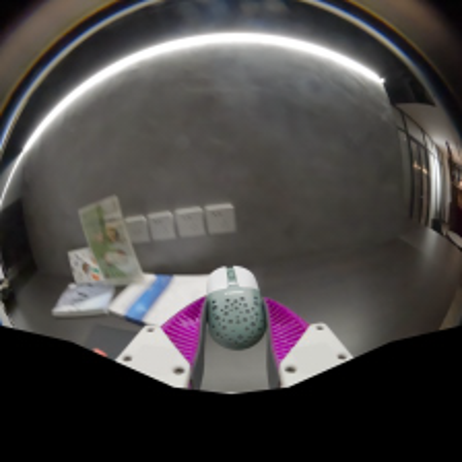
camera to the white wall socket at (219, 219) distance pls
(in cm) 59.3 cm
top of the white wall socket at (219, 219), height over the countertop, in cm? 23.2 cm
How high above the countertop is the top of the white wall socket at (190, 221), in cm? 23.6 cm
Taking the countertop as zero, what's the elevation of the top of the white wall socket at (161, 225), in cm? 23.0 cm
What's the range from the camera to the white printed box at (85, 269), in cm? 57.7 cm
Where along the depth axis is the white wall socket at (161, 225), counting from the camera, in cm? 58.8 cm
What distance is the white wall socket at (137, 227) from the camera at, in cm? 58.4 cm
